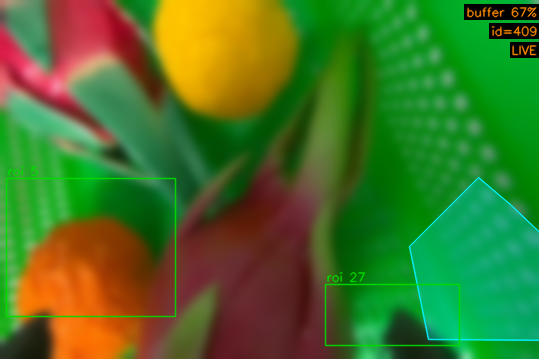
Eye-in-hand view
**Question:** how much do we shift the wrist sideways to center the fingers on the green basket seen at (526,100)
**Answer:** 2.8 in to the right

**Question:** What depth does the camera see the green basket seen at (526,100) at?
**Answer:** 3.1 in

